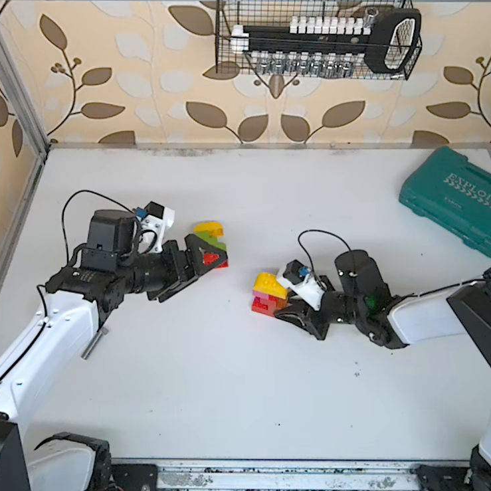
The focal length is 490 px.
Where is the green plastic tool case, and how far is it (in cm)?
(486, 211), 105.0 cm
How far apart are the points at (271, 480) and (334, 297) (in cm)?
30.4
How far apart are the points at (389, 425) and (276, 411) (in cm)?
19.2
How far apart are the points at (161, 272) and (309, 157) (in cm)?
61.3
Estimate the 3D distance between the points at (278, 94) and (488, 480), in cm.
82.9
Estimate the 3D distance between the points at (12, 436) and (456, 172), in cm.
99.9
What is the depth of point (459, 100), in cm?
114.7
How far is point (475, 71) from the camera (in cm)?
109.0
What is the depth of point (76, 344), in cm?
55.7
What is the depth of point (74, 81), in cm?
112.2
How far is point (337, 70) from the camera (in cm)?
90.2
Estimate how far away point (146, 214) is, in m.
0.776
